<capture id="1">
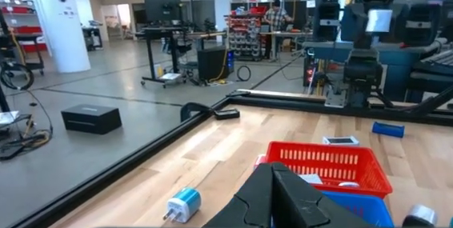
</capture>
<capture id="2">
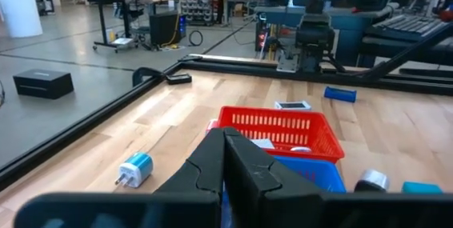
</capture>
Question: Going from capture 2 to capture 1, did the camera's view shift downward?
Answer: No

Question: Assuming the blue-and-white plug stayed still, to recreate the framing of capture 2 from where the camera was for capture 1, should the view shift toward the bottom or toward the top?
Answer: Toward the bottom

